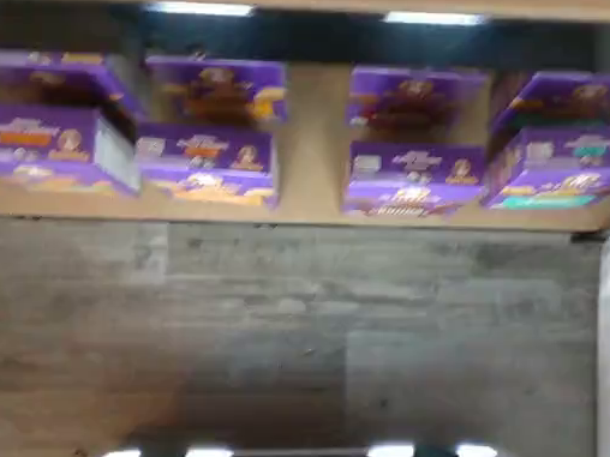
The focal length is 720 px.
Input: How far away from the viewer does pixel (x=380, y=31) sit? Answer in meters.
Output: I'd say 0.316 meters.
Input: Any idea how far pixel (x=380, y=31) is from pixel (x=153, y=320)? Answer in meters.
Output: Best guess: 0.743 meters.
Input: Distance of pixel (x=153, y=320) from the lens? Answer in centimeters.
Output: Close to 98.9 centimeters.
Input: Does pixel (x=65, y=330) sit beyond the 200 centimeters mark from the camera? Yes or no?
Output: no
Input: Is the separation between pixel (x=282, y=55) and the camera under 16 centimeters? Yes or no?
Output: no
